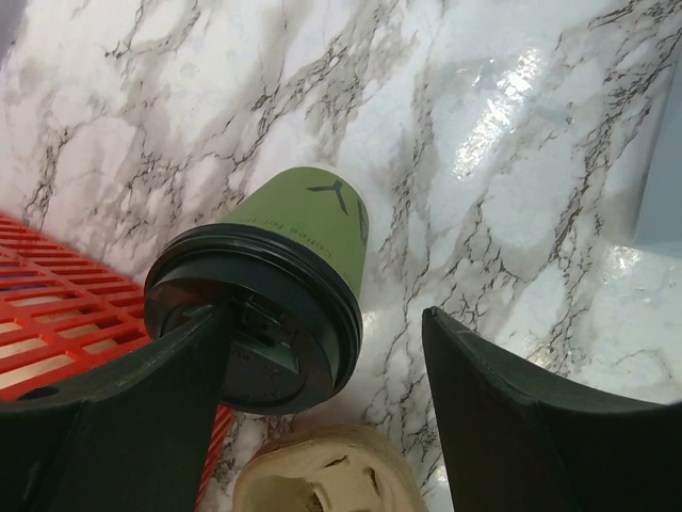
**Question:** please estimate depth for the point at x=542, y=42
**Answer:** It's about 22.7 cm away.

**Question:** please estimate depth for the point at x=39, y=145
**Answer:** It's about 31.6 cm away.

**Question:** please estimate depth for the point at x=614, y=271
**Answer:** It's about 23.2 cm away.

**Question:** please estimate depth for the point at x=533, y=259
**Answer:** It's about 24.1 cm away.

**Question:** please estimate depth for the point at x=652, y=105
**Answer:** It's about 21.8 cm away.

